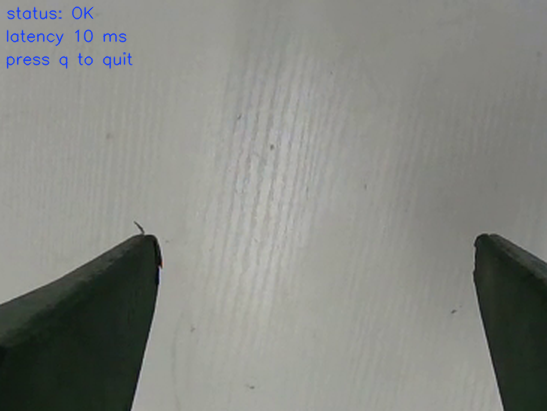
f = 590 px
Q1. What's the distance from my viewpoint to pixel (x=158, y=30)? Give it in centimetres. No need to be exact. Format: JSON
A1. {"result_cm": 28}

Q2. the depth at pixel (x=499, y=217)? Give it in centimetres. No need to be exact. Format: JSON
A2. {"result_cm": 24}

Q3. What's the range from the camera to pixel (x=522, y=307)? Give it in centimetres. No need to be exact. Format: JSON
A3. {"result_cm": 11}

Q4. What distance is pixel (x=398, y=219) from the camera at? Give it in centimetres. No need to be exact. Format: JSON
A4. {"result_cm": 25}

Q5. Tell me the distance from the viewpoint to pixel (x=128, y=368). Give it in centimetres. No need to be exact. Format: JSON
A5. {"result_cm": 13}

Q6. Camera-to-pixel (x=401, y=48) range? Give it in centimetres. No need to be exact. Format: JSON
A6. {"result_cm": 24}

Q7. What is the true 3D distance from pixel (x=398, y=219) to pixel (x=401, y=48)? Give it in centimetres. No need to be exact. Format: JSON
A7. {"result_cm": 7}

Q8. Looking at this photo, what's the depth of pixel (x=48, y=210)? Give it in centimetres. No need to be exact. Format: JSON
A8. {"result_cm": 31}

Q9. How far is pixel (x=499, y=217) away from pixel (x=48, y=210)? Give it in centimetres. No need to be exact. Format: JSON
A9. {"result_cm": 22}

